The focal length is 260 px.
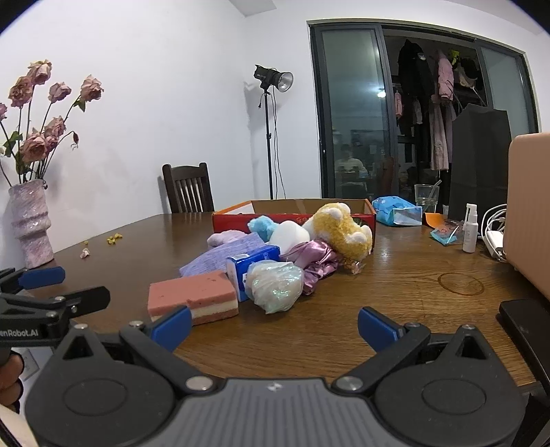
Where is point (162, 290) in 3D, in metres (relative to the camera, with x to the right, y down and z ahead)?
(-0.134, 0.050, 0.279)

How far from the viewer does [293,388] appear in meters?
0.05

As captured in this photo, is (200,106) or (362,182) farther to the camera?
(362,182)

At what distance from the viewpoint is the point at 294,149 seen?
2.03 metres

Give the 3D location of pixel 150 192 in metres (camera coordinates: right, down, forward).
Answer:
(-0.580, -0.259, 1.070)

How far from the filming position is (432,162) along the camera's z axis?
2.71m

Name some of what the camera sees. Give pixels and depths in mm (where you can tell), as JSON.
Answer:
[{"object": "yellow plush toy", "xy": [340, 228], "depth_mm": 372}, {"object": "white ball", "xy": [288, 235], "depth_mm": 362}, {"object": "blue tissue pack", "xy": [247, 259], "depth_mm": 310}, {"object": "crinkly clear bag", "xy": [275, 285]}, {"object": "stand", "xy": [268, 135], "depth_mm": 1910}, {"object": "dark chair", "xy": [187, 187], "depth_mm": 1263}]

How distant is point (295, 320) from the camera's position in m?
0.27

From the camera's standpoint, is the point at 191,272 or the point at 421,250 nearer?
the point at 191,272

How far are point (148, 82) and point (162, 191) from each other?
1.838 feet

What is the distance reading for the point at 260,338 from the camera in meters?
0.24

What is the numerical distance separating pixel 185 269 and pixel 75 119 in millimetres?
793

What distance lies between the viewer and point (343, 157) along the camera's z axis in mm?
2083

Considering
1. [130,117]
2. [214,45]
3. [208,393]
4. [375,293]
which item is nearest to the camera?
[208,393]

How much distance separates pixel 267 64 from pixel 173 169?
1491 millimetres

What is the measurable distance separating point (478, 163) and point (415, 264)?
0.32 metres

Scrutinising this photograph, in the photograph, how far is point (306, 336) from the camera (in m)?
0.24

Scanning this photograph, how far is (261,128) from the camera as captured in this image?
2.04 m
